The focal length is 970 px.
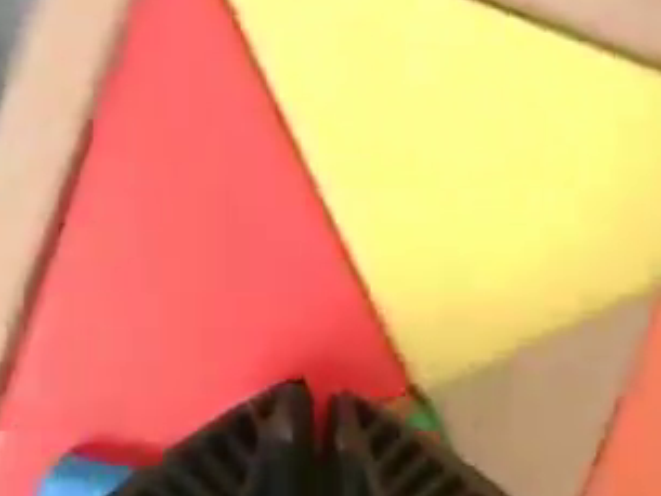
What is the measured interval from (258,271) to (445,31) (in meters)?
0.04

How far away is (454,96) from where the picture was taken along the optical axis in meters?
0.12

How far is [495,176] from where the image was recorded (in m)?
0.12

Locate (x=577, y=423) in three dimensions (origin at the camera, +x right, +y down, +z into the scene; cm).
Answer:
(3.2, 2.3, 12.4)

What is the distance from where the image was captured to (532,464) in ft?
0.41

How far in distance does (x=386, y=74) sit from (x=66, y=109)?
3.9cm

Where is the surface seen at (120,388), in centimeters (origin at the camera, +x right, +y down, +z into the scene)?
(-2.6, 1.8, 12.5)

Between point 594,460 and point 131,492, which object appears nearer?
point 131,492

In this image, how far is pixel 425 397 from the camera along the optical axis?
0.409 ft

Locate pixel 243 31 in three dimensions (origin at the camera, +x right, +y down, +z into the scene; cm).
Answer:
(-1.1, -2.7, 12.2)

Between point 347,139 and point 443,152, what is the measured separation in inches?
0.47

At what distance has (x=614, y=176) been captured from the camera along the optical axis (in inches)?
4.81

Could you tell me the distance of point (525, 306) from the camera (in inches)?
4.85

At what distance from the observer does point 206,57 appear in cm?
12.1

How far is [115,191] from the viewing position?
4.81 inches

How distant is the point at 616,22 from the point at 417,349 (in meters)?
0.05

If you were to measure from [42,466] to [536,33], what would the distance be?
82mm

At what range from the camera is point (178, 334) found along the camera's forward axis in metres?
0.12

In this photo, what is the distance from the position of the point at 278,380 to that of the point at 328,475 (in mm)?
14

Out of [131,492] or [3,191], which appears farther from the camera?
[3,191]
